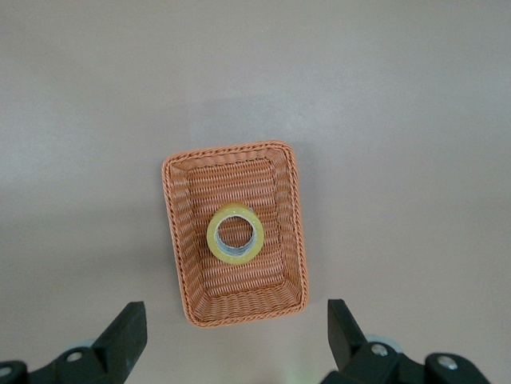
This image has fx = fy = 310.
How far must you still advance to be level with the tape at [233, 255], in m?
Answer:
0.430 meters
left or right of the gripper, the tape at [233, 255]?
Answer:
left
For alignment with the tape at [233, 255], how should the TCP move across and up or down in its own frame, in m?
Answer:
0.032 meters to the left, 0.112 meters down
